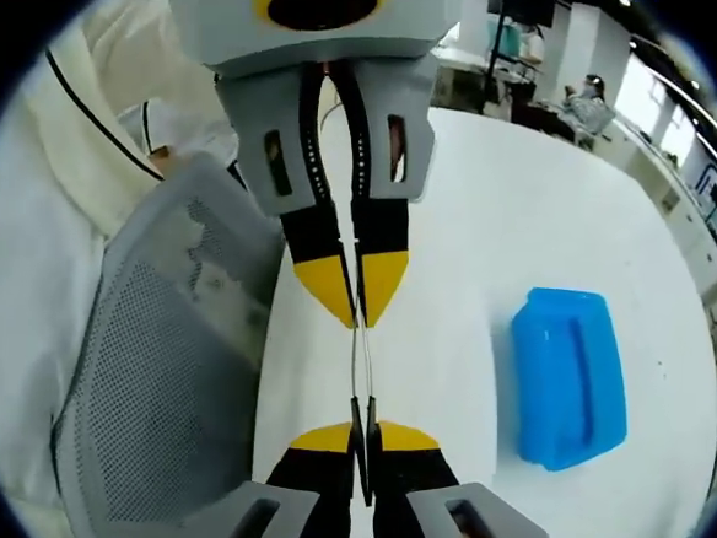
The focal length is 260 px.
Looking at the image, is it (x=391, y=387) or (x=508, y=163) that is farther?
(x=508, y=163)

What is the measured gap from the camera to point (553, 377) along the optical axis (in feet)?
0.648

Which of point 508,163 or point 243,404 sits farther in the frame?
point 508,163

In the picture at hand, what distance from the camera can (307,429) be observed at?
0.190m

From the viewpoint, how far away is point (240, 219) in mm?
270

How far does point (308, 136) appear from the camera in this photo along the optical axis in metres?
0.088

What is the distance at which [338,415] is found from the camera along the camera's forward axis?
0.647ft

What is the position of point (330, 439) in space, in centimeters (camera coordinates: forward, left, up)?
(7.9, 1.0, -6.1)

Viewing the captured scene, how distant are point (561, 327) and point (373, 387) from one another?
0.227 meters

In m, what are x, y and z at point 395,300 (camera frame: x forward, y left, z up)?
(0.259, -0.038, -0.031)

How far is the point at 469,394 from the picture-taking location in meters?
0.200

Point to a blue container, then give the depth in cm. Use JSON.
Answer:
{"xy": [570, 376], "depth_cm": 19.5}

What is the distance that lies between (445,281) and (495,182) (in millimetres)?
237

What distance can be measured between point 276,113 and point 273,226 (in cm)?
24.0

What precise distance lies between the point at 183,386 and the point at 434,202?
1.218 ft

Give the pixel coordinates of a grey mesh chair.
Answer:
[152, 388]

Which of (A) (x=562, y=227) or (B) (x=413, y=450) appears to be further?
(A) (x=562, y=227)

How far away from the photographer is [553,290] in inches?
7.95

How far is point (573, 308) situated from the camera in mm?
216
